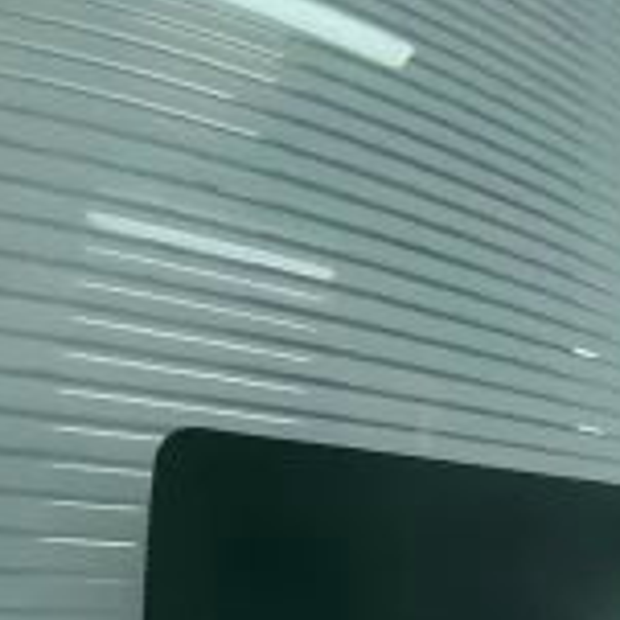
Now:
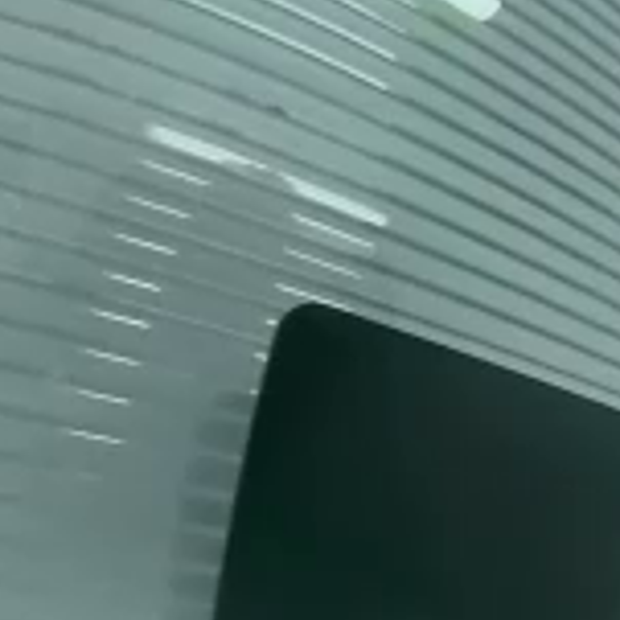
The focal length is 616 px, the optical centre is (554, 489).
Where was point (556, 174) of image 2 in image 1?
[432, 236]
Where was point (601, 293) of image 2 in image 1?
[497, 346]
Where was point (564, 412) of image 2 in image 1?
[465, 476]
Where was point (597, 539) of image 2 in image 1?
[521, 594]
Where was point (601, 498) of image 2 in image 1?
[519, 553]
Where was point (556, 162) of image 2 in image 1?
[430, 224]
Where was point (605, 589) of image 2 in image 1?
out of view
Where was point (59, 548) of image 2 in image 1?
out of view
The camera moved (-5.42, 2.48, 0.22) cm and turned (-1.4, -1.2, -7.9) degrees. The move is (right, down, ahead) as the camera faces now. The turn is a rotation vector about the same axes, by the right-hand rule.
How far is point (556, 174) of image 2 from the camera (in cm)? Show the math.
In image 1: (432, 236)
Lens distortion: too large to triangulate
Depth by eye ≈ 42.3 cm
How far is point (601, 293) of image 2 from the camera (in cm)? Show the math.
In image 1: (497, 346)
Lens distortion: small
Corrected for the turn = (497, 346) rotated by (1.4, 1.2, 7.9) degrees = (531, 325)
Disparity in x = 531 - 601 = -70 px
Pixels from centre = 531 - 554 = -23 px
Depth = (focal length · move right - pixels from centre · move ahead) / disparity = (616 · (-5.42) - (-23) · 0.22) / (-70) = (-3338.72 - (-5.06)) / (-70) = -3333.66 / (-70) = 47.6 cm
